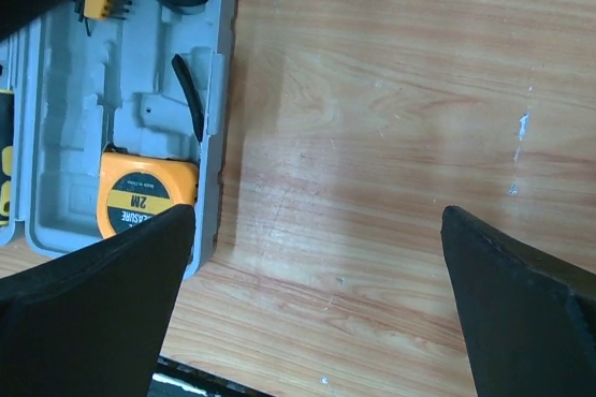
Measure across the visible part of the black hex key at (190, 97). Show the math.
Physical size ~ 4.7 cm
Edges: (177, 55), (203, 135)
Size in pixels = sqrt((203 - 177)**2 + (135 - 55)**2) = 84 px
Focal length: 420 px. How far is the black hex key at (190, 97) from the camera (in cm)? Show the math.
Distance from the camera = focal length * physical size / size in pixels = 420 * 4.7 / 84 = 23.5 cm
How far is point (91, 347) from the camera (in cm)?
8.8
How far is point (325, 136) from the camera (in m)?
0.231
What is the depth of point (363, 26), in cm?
22.6
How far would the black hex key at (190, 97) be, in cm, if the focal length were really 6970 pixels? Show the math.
Distance from the camera = focal length * physical size / size in pixels = 6970 * 4.7 / 84 = 390.0 cm
